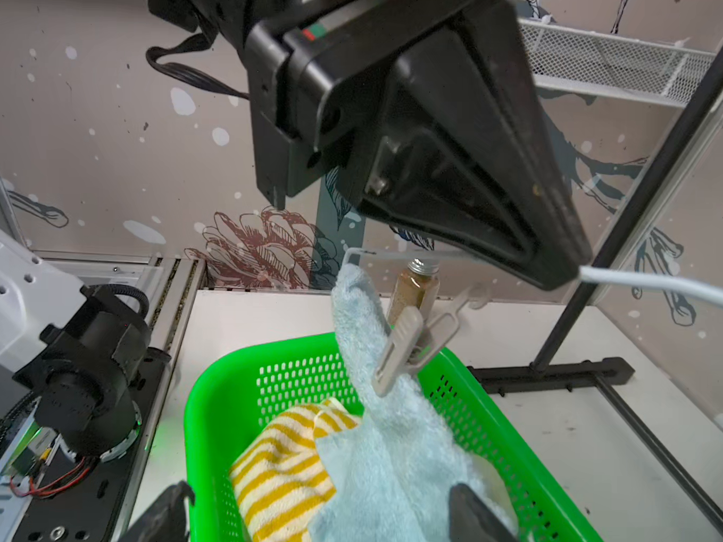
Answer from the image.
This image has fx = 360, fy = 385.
required lateral move for the grey plastic clothespin at (410, 342)	right
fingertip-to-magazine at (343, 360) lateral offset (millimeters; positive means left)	not in frame
